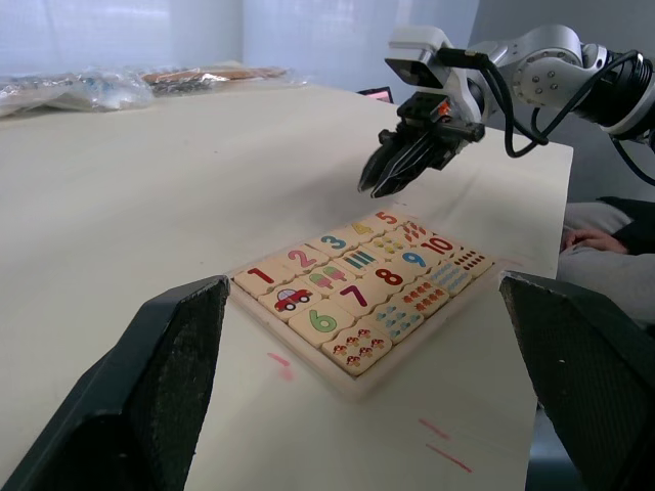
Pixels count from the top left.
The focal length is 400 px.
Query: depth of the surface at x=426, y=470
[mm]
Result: Approximately 180 mm.
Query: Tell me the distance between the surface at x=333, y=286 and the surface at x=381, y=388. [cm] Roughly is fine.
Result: 8 cm
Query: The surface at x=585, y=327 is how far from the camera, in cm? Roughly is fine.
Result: I'd estimate 7 cm.
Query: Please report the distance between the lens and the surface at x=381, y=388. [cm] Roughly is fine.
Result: The surface at x=381, y=388 sits about 22 cm away.
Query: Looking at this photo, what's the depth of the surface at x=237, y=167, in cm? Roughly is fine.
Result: 45 cm, roughly.
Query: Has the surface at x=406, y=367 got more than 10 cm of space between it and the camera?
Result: yes
